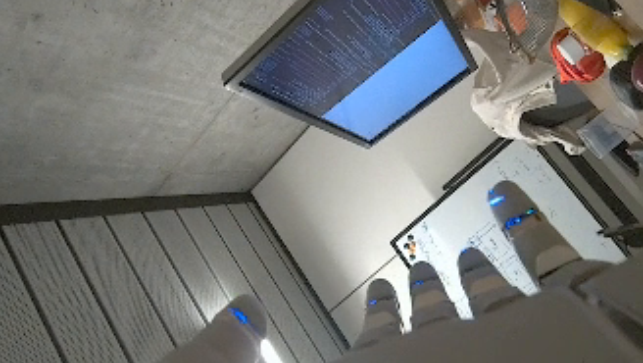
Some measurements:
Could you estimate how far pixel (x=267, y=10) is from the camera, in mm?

1712 millimeters

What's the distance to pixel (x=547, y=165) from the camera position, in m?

1.836 meters

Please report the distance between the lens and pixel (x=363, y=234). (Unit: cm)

250.1 centimeters

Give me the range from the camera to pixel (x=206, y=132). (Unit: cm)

206.6 centimeters

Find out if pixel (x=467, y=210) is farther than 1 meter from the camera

Yes

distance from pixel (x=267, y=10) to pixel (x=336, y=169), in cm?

106.9 centimeters

